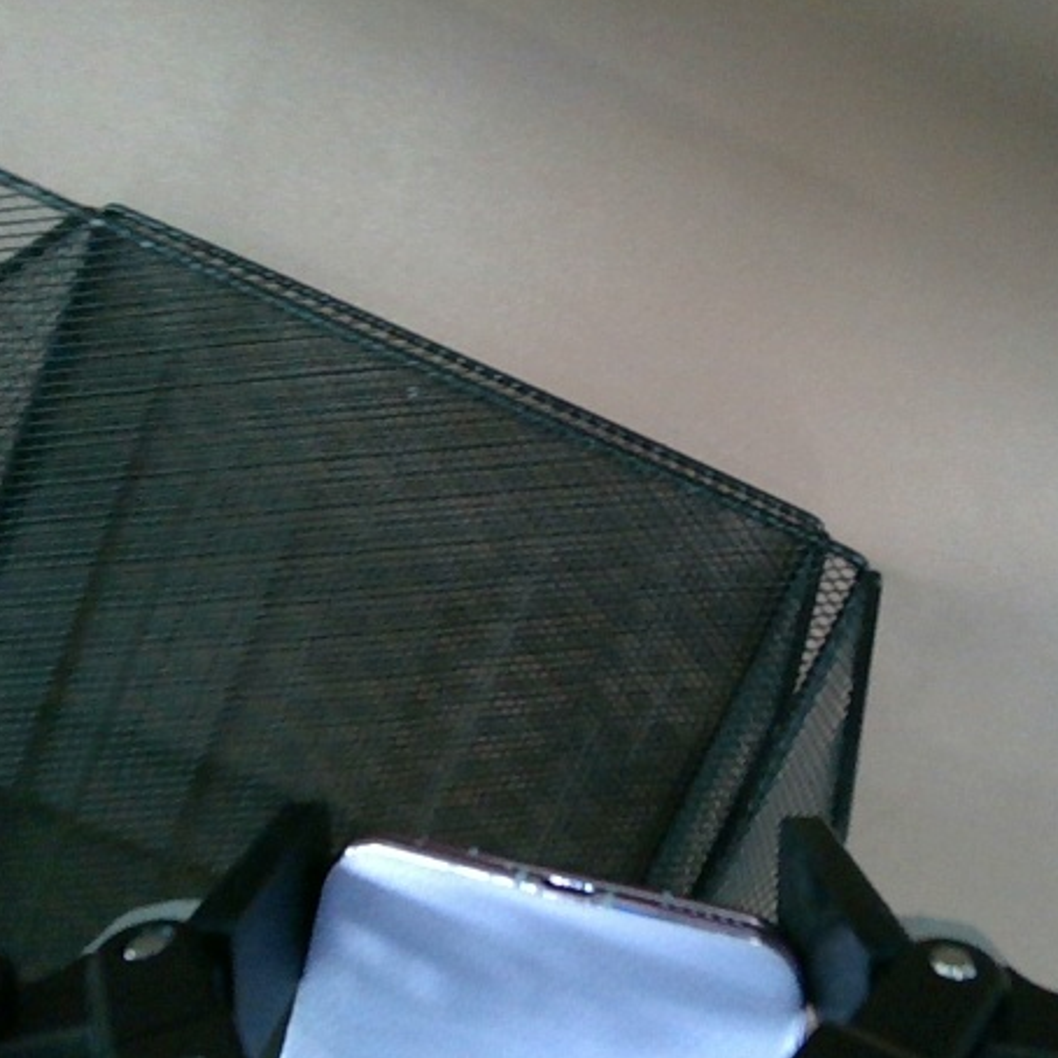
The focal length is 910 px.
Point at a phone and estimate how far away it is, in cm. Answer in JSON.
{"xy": [450, 961], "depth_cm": 12.2}
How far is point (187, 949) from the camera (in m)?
0.109
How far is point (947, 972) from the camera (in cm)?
10.5
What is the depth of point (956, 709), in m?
0.296
